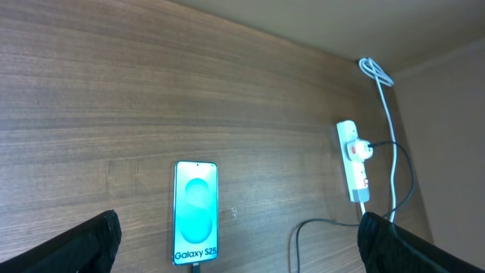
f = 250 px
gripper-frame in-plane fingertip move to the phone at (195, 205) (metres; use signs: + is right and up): -0.070, -0.182
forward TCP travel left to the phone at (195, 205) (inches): 8.4
